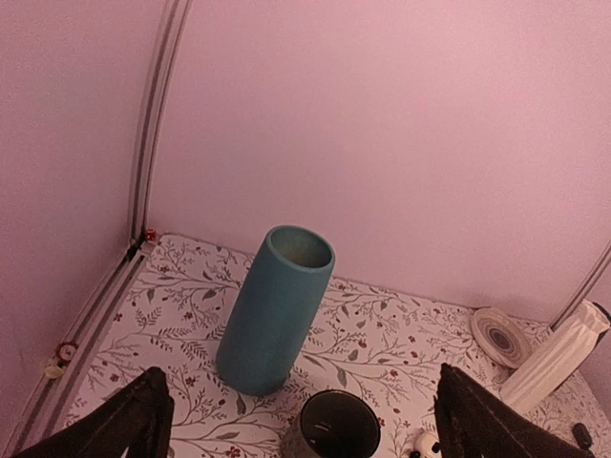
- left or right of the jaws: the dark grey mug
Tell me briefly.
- Going by the photo, right.
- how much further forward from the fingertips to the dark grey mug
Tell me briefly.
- Close to 140 millimetres.
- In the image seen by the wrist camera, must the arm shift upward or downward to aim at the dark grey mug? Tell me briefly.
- Down from the camera's view.
